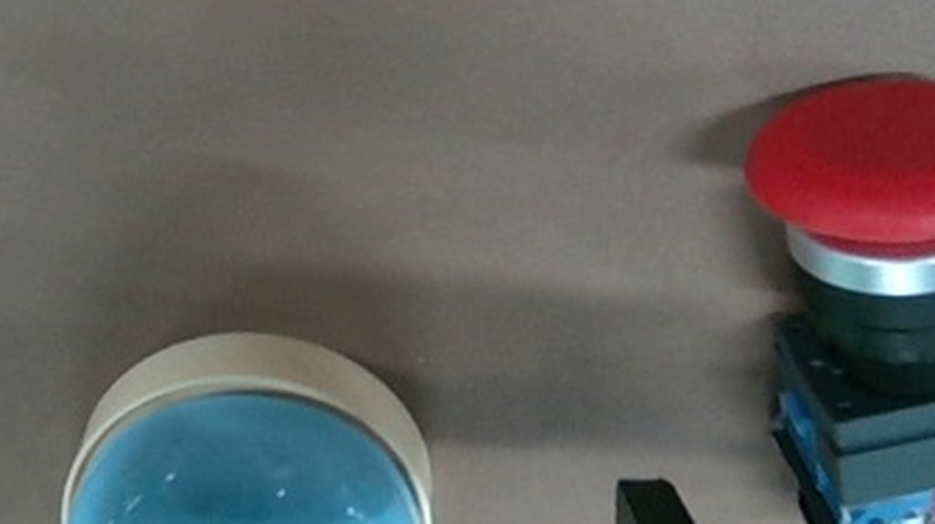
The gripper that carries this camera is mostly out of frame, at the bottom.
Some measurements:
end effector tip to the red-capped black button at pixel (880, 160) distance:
10 cm
